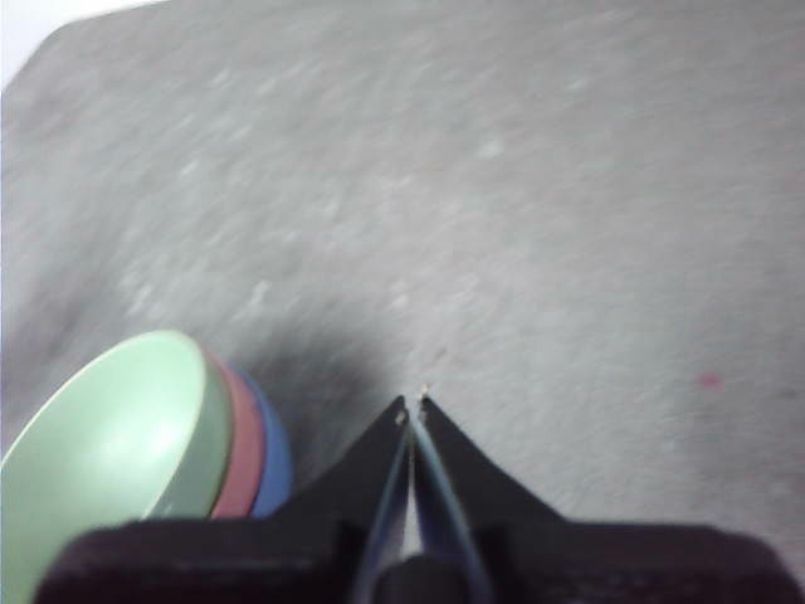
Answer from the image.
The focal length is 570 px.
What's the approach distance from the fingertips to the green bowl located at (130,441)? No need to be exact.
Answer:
The green bowl located at (130,441): 17 centimeters.
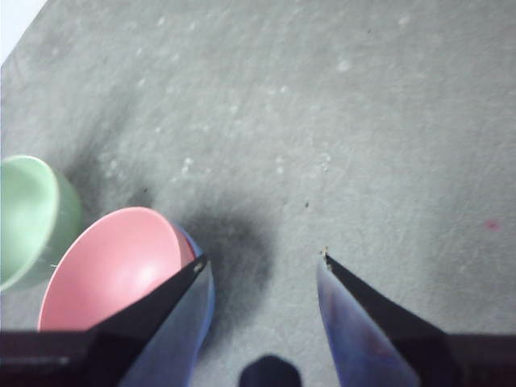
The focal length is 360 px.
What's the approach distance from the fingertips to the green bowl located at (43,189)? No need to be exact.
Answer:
The green bowl located at (43,189): 30 centimeters.
